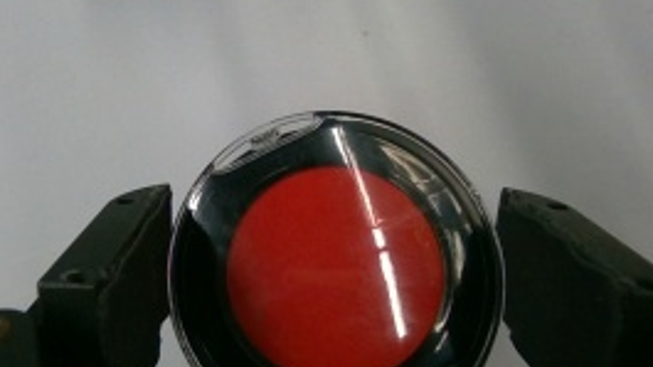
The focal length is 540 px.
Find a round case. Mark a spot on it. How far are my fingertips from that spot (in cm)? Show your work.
Where the fingertips would meet: at (322, 213), depth ≈ 11.2 cm
Round case: at (333, 279), depth ≈ 8.3 cm
Forward = object depth - fingertip depth = 8.3 - 11.2 = -2.9 cm
Right of the fingertips ≈ 0.0 cm
Down from the fingertips ≈ 0.9 cm
Straight-line distance = √(forward² + right² + down²) = √((-2.9)² + 0.0² + 0.9²) = 3.0 cm
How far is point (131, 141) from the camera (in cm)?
16.9
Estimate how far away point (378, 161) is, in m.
0.09
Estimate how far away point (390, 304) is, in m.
0.08
